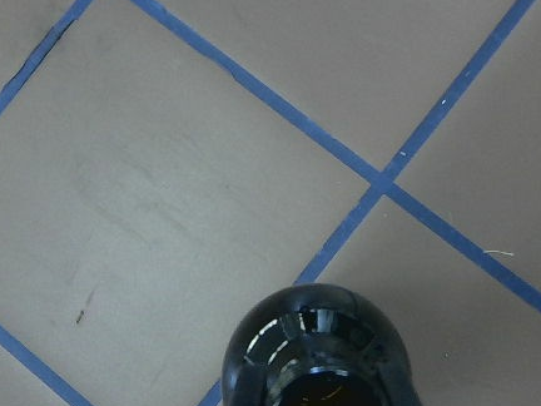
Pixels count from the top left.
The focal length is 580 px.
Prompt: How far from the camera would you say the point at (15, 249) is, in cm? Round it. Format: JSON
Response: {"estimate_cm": 40}

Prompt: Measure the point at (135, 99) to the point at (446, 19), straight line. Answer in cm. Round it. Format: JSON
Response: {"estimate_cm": 22}

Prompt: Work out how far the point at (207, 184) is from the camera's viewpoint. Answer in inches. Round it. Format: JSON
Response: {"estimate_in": 15}

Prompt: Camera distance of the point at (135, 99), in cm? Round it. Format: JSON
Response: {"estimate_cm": 40}

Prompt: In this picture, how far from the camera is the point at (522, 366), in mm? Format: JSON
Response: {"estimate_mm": 365}

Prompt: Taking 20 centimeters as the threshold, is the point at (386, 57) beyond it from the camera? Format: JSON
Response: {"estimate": true}

